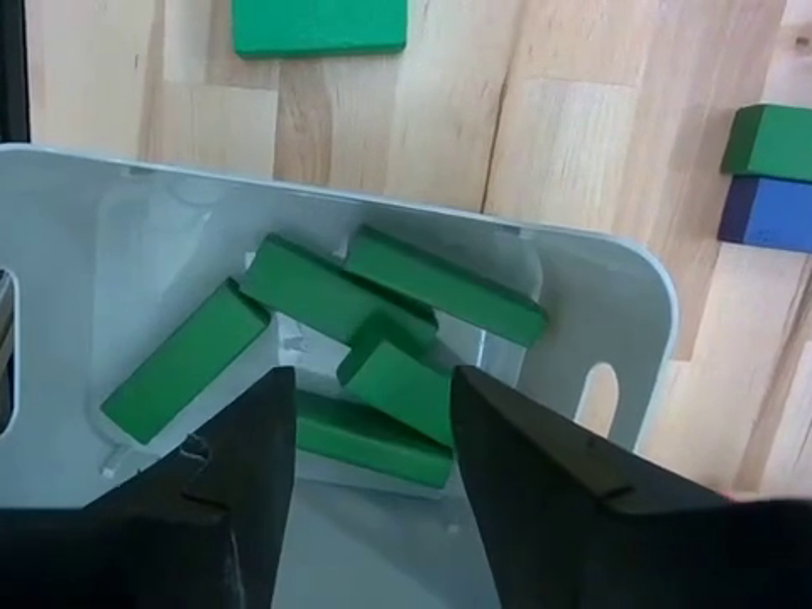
fingertip distance (the green bar at (296, 281)) (cm)	10.4
Wrist-cam up/down from the gripper's centerline toward the blue block at (797, 217)	up
L/R of the short green rectangular block at (425, 278) w.r.t. gripper	right
the blue block at (797, 217) sideways distance from gripper (cm; positive means right)	15.5
the blue block at (797, 217) axial distance ahead of gripper (cm)	9.7
